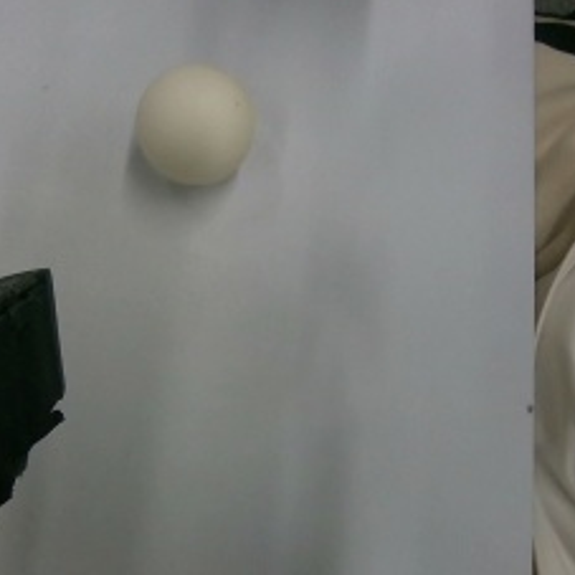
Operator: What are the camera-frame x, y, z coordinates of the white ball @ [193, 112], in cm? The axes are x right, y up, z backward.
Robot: (-2.7, 5.0, -17.2)
